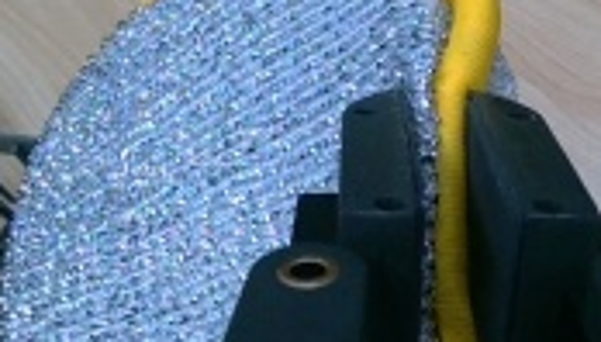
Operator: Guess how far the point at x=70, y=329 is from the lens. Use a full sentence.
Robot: Relative to the camera, the point at x=70, y=329 sits at a depth of 5.0 inches.
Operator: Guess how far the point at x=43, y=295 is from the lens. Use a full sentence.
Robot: Relative to the camera, the point at x=43, y=295 sits at a depth of 5.2 inches.
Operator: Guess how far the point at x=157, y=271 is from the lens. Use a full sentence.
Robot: Relative to the camera, the point at x=157, y=271 sits at a depth of 4.8 inches.
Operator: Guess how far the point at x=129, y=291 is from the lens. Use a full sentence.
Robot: Relative to the camera, the point at x=129, y=291 sits at a depth of 4.8 inches.
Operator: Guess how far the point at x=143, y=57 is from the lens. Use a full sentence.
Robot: Relative to the camera, the point at x=143, y=57 sits at a depth of 5.7 inches.
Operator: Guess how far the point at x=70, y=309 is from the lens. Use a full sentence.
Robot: Relative to the camera, the point at x=70, y=309 sits at a depth of 5.0 inches.
